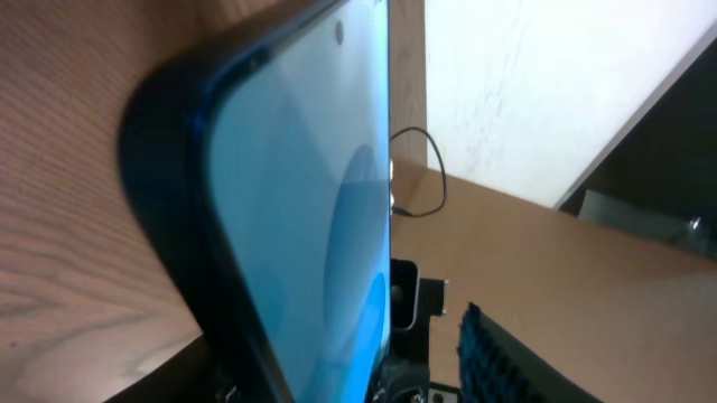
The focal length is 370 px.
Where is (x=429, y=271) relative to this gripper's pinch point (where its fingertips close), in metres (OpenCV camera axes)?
(0.181, 0.149, 0.862)

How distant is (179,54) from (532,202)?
949mm

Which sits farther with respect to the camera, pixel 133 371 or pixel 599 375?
pixel 599 375

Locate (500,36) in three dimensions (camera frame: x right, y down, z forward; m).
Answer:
(0.212, -0.253, 0.552)

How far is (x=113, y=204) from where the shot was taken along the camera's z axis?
0.223 m

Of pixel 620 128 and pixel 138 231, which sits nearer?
pixel 138 231

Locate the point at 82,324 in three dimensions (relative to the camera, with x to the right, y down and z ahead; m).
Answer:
(-0.182, 0.080, 0.235)

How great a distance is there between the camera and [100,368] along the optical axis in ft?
0.859

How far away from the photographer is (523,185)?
91.5cm

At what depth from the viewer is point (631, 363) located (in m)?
0.783

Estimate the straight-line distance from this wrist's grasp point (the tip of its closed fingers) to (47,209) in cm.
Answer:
19.3

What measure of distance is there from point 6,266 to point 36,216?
2.8 cm

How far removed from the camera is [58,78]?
0.569 ft

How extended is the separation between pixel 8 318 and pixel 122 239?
0.067 metres

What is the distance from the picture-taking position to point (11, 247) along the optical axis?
0.183 m

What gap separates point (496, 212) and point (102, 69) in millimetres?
949

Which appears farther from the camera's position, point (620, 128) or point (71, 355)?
point (620, 128)

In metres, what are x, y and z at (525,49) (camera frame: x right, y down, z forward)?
(0.252, -0.233, 0.552)

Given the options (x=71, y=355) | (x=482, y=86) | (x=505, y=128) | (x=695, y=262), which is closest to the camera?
(x=71, y=355)

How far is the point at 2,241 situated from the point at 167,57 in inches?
5.08

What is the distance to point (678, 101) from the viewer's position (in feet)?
1.807

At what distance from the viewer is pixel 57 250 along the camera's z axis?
203 mm

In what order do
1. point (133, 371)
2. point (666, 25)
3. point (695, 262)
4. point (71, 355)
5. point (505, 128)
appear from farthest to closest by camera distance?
point (695, 262) → point (505, 128) → point (666, 25) → point (133, 371) → point (71, 355)

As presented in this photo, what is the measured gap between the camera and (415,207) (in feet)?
3.415

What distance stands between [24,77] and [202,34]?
0.102 metres

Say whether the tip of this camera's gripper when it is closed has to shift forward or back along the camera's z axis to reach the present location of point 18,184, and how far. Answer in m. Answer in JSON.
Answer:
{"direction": "forward", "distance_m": 0.080}

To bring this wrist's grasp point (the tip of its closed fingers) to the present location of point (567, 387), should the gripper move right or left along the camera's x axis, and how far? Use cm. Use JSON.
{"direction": "right", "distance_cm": 3.5}
